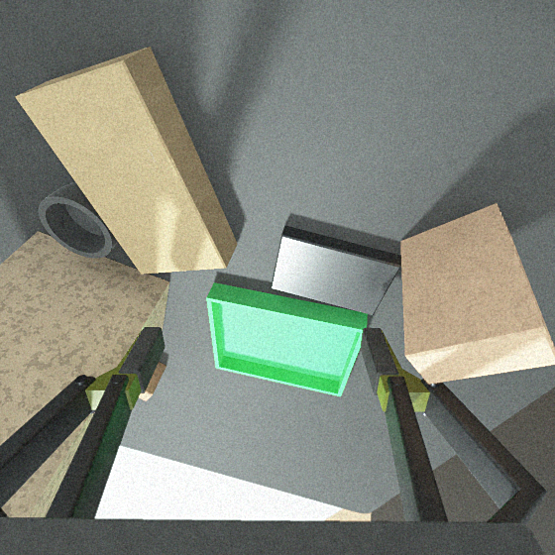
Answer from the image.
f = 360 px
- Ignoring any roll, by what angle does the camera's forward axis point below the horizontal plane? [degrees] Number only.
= 44
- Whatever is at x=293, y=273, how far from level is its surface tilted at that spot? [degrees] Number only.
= 0
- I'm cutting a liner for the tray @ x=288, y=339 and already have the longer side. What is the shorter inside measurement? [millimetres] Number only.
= 76
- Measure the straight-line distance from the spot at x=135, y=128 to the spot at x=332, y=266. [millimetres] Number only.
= 106
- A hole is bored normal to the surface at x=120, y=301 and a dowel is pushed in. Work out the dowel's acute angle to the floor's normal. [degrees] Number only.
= 90
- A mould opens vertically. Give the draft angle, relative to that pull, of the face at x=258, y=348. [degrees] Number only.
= 90
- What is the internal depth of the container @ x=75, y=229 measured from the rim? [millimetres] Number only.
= 15
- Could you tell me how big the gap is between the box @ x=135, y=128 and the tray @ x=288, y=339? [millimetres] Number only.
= 28
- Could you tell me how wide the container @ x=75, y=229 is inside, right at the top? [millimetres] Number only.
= 33
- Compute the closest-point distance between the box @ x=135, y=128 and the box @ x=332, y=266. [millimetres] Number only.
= 23
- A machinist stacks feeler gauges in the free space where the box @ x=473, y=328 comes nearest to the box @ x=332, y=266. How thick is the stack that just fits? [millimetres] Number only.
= 4
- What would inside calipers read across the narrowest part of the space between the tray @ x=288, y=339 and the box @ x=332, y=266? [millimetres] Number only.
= 9
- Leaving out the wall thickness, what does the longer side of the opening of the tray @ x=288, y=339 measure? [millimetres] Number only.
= 90
